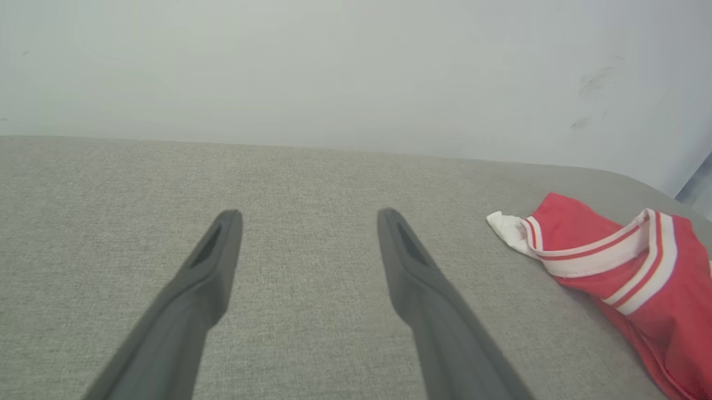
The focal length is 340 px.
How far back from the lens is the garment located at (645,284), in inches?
About 9.7 inches.
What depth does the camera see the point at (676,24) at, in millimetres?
The depth is 710 millimetres.
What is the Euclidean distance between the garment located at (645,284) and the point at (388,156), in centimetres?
Around 29.3 centimetres.
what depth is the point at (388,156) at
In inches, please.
I'd estimate 18.3 inches.
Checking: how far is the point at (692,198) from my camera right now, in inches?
Approximately 40.9 inches.
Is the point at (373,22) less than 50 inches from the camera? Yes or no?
yes
